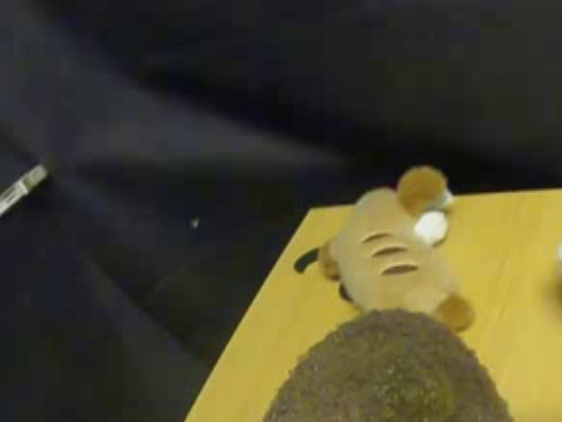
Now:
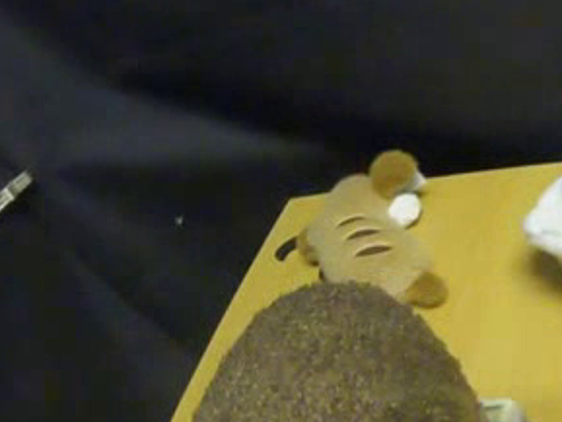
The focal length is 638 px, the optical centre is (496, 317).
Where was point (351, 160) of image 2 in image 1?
[377, 173]
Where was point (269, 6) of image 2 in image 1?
[302, 10]
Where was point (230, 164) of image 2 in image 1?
[251, 169]
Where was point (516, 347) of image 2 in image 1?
[543, 375]
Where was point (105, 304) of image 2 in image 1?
[115, 305]
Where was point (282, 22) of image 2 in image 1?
[316, 27]
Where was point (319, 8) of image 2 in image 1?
[356, 16]
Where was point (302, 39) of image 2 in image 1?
[335, 46]
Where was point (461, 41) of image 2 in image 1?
[499, 57]
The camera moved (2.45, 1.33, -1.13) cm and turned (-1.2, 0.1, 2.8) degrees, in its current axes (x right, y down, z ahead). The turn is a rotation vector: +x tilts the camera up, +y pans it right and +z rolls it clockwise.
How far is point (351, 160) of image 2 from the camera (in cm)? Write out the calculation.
Match in image 1: (377, 173)
Lens distortion: too large to triangulate
Depth: about 82.5 cm
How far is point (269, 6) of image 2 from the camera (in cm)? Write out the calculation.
Match in image 1: (302, 10)
Lens distortion: too large to triangulate
Depth: about 62.8 cm
